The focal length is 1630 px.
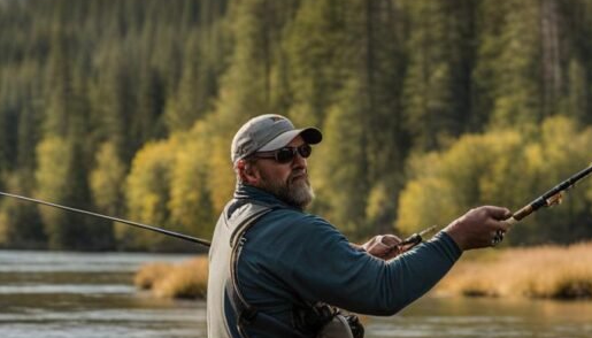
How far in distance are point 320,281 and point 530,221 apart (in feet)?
197

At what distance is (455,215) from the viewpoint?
217 feet

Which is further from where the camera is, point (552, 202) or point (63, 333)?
point (63, 333)

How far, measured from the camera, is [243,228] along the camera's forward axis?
806cm

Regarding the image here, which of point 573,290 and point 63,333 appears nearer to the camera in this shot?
point 63,333

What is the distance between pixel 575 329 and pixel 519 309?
6910 millimetres

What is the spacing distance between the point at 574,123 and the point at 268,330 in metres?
71.3

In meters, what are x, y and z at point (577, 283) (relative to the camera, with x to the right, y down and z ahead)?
(6.34, 2.58, 36.72)

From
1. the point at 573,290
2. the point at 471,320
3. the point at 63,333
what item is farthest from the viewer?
the point at 573,290

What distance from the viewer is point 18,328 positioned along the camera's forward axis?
81.3 ft

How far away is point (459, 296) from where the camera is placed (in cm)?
3896

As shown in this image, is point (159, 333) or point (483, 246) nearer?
point (483, 246)

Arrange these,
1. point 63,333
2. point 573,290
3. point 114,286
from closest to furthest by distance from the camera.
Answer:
1. point 63,333
2. point 573,290
3. point 114,286

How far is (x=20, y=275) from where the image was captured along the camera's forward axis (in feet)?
171

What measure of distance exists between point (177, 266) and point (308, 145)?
3135 cm

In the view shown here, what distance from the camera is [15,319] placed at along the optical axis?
89.2ft

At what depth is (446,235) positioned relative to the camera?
767 cm

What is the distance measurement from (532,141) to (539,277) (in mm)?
39055

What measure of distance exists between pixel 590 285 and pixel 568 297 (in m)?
0.65

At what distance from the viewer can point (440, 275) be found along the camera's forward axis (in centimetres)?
749

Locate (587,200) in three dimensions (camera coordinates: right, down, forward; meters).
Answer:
(12.36, 1.34, 69.09)

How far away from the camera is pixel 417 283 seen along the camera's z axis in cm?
762

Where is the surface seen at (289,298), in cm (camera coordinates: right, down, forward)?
(-3, 64, 800)
